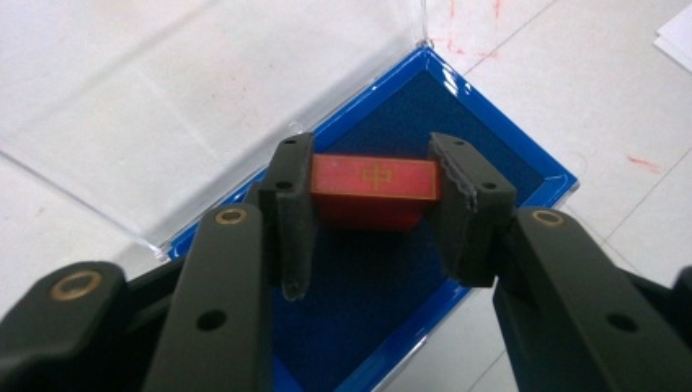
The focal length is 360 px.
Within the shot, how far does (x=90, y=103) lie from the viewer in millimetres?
160

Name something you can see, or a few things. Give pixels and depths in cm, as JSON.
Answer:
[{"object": "blue box", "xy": [492, 133], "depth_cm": 14.1}, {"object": "red block", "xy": [371, 183], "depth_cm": 9.9}]

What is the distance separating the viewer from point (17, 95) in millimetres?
161

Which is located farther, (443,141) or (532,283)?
(443,141)

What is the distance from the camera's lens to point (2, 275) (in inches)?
5.45

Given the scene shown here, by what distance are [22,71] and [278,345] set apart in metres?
0.174

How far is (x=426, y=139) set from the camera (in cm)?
14.0

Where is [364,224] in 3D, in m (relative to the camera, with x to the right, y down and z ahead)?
(0.007, 0.010, 0.125)

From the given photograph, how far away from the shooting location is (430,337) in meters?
0.133

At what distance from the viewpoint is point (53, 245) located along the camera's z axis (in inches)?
5.59

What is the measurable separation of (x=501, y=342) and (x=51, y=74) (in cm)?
22.8

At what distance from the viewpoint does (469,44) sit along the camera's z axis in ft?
0.559

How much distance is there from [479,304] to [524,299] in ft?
0.224

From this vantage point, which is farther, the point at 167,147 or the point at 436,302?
the point at 167,147

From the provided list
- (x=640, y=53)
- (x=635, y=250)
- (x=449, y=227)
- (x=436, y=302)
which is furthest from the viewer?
(x=640, y=53)

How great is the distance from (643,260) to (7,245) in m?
0.256

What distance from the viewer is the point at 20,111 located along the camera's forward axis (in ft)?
0.520

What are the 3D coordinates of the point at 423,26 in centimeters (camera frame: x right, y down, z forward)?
(3.8, -8.3, 17.3)
